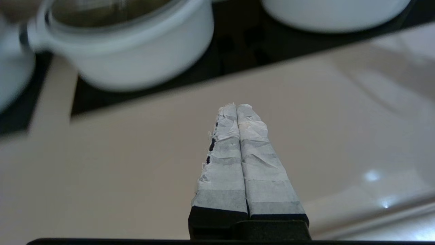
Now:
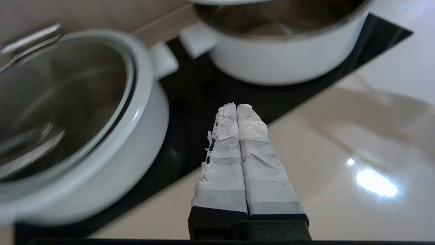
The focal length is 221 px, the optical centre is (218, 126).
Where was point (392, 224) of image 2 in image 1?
[383, 148]
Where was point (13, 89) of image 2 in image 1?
out of view
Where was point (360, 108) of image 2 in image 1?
[390, 62]
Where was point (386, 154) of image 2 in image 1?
[400, 100]
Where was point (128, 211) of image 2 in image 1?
[161, 95]
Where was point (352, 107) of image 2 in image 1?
[382, 60]
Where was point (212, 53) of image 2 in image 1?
out of view
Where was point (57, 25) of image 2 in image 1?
out of view
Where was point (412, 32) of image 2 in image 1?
out of view
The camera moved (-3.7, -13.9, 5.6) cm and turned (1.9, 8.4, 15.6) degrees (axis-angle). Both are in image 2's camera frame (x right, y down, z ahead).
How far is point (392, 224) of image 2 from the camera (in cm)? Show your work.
Same point in image 1: (383, 148)
Lens distortion: small
Corrected for the turn = (383, 148) rotated by (-1.9, -8.4, -15.6) degrees = (338, 116)
Shift in y = 116 - 224 = -108 px
Pixels from centre = 116 - 126 = -10 px
Depth = (focal length * move down - pixels from centre * move ahead) / shift = (221 * (-13.9) - (-10) * 5.6) / (-108) = (-3071.9 - (-56)) / (-108) = -3015.9 / (-108) = 27.9 cm
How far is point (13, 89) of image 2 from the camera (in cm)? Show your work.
Same point in image 1: out of view, so can't triangulate
Estimated depth ~ 38.5 cm
